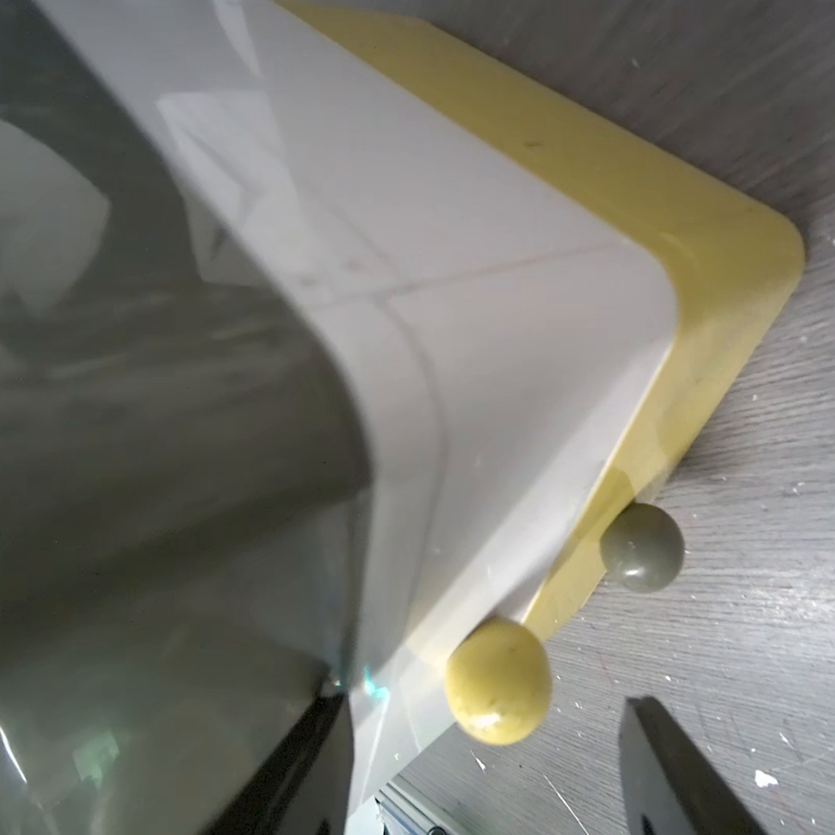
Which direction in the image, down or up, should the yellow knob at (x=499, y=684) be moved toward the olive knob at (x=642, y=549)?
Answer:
up
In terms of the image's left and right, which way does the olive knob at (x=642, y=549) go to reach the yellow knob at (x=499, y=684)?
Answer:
left
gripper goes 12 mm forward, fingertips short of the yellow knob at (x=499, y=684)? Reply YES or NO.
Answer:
YES
